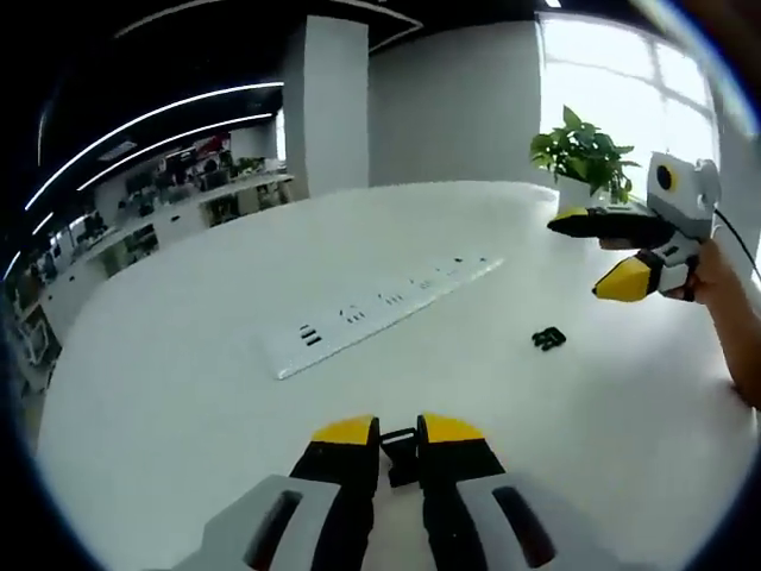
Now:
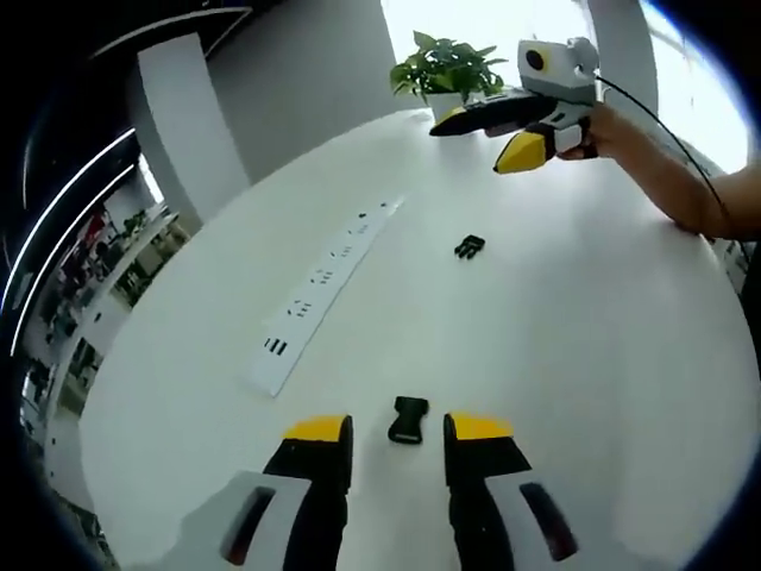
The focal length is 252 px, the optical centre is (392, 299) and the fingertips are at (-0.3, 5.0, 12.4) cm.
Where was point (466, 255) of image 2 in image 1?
[542, 345]
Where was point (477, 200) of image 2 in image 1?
[570, 300]
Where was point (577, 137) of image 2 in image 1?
[682, 277]
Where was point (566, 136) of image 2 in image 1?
[672, 274]
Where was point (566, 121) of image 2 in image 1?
[676, 258]
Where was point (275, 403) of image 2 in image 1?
[279, 386]
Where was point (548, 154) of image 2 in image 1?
[650, 287]
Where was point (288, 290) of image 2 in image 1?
[350, 294]
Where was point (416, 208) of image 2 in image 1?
[512, 279]
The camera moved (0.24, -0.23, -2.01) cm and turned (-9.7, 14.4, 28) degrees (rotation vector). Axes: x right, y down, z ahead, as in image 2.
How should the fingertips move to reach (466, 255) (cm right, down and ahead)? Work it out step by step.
In image 1: (542, 345)
Lens distortion: too large to triangulate
Estimated depth: about 22.6 cm
Right of the camera: about 7.0 cm
Down from the camera: about -4.1 cm
Offset = (right, down, depth) - fingertips = (7.0, -4.1, 22.6) - (-0.3, 5.0, 12.4) = (7.3, -9.1, 10.2) cm
Would the fingertips close on that exact spot? no
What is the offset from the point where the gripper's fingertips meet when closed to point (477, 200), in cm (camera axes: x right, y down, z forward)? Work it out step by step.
In image 1: (570, 300)
Lens distortion: too large to triangulate
Estimated depth: about 29.3 cm
Right of the camera: about 11.0 cm
Down from the camera: about -12.7 cm
Offset = (right, down, depth) - fingertips = (11.0, -12.7, 29.3) - (-0.3, 5.0, 12.4) = (11.3, -17.7, 16.9) cm
Would the fingertips close on that exact spot? no
